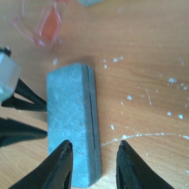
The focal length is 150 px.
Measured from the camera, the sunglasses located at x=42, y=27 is 308 mm away.
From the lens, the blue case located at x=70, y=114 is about 205 mm away.
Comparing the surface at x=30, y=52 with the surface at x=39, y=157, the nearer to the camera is the surface at x=39, y=157.
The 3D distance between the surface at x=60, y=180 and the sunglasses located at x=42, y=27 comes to 306 mm.
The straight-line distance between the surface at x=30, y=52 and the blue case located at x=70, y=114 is 185 mm.
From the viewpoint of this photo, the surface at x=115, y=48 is 229 mm away.
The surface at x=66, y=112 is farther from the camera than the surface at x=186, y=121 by 33 mm.
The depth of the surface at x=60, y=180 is 74 mm.
